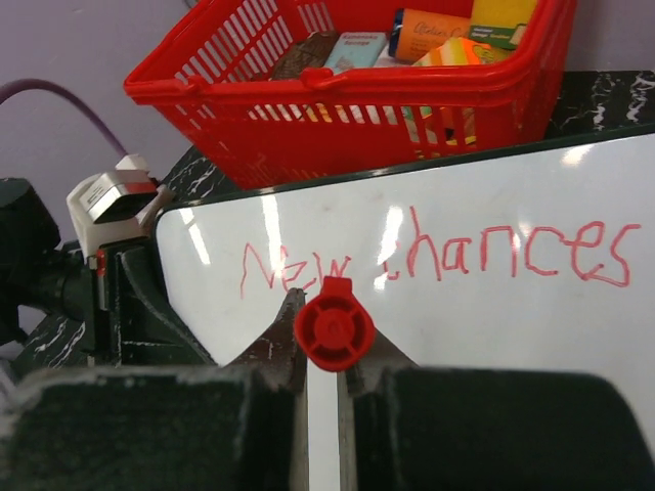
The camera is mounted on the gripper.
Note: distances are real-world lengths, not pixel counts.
> Could you work out the distance between pixel 574,212 and pixel 217,176?
approximately 61.4 cm
> Please identify which of pixel 61,268 and pixel 80,121 is nearest the camera.
pixel 61,268
> Next: pixel 574,212 or pixel 278,266, which is closer to the camera?
pixel 574,212
> Tell me how far it is between pixel 122,318 and pixel 278,266.
approximately 13.9 cm
> Tell me how far into the scene pixel 217,176 sits, measured from the camera.
approximately 71.7 cm
> Which is nearest the camera out of pixel 122,318 and pixel 339,344?
pixel 339,344
> Could you work out the distance between pixel 61,268 and pixel 339,344?
approximately 34.9 cm
